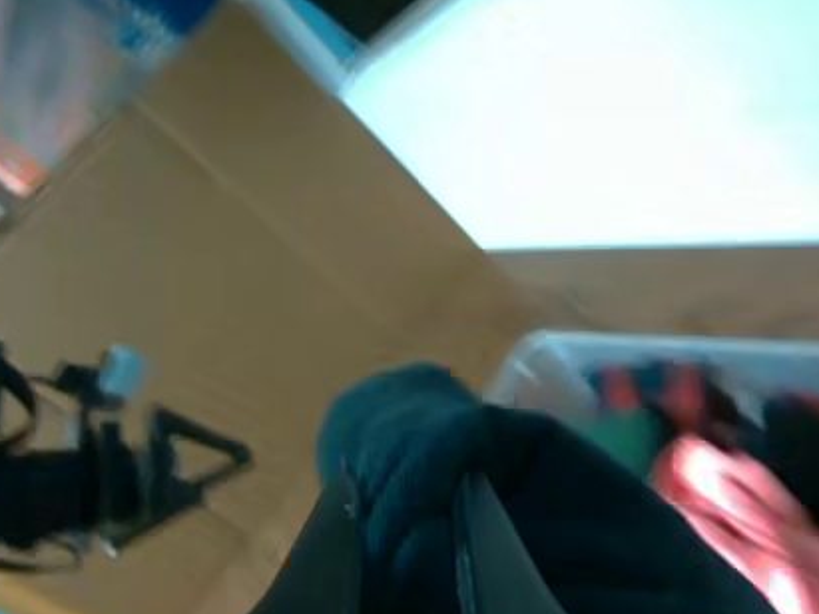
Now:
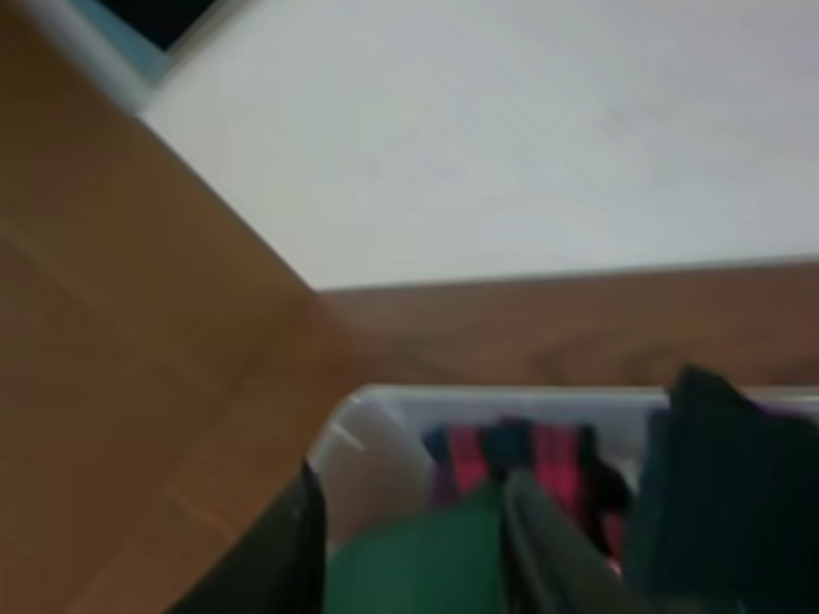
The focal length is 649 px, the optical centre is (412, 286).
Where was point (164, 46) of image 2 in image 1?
[363, 38]
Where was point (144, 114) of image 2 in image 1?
[343, 94]
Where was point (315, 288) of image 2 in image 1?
[484, 248]
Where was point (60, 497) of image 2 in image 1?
[279, 407]
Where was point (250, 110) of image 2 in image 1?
[437, 93]
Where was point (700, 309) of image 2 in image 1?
out of view
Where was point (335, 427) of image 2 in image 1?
[514, 362]
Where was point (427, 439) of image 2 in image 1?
[587, 374]
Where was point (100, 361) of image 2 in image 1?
[308, 301]
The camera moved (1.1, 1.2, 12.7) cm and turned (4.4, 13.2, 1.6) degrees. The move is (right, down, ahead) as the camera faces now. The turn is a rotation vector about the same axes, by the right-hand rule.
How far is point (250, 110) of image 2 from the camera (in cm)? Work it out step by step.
In image 1: (437, 93)
Lens distortion: small
Without the rotation = (437, 93) rotated by (-4.4, -13.2, -1.6) degrees = (282, 145)
Shift in y = 145 - 110 = 35 px
Pixels from centre = 145 - 286 = -141 px
Depth = (focal length * move down - pixels from centre * move ahead) / shift = (649 * 1.2 - (-141) * 12.7) / 35 = (778.8 - (-1790.7)) / 35 = 2569.5 / 35 = 73.4 cm
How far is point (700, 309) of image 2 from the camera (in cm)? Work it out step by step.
In image 1: out of view, so can't triangulate
Depth by eye ~ 49.0 cm
